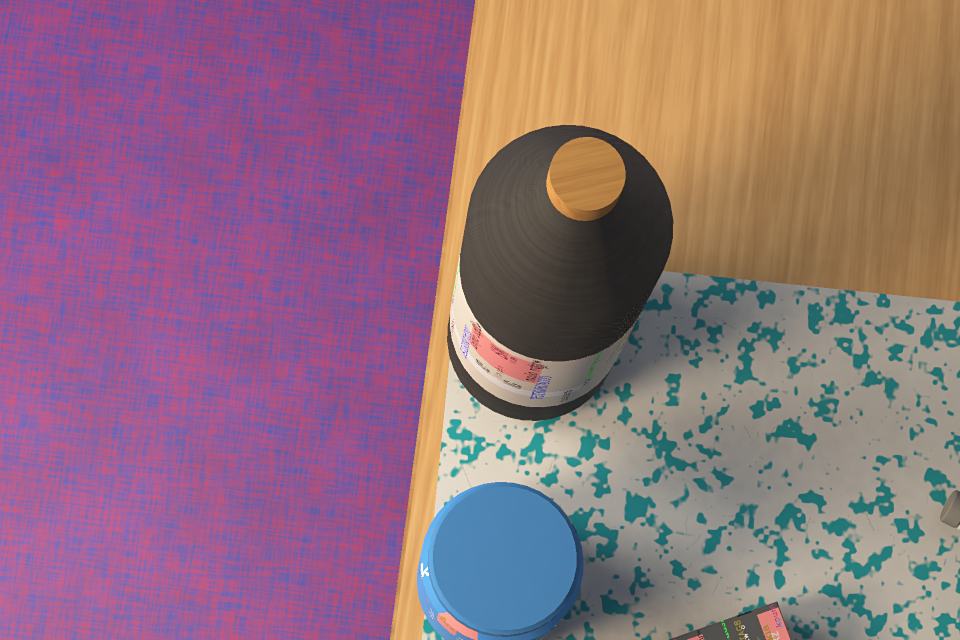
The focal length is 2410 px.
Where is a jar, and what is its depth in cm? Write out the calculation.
Location: (499, 565)
Edges: (419, 561), (583, 561)
Apparent size = 583 - 419 = 164 px
Actual size ≈ 7.8 cm
Depth = focal length * actual size / apparent size = 2410 * 7.8 / 164 = 114.6 cm
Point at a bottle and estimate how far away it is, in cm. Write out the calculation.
Location: (555, 269)
Edges: (460, 254), (651, 292)
Apparent size = sqrt((651 - 460)^2 + (292 - 254)^2) = 195 px
Actual size ≈ 8.6 cm
Depth = focal length * actual size / apparent size = 2410 * 8.6 / 195 = 106.3 cm
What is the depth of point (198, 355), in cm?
186.8
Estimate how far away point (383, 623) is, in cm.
183.1
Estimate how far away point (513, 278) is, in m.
1.002
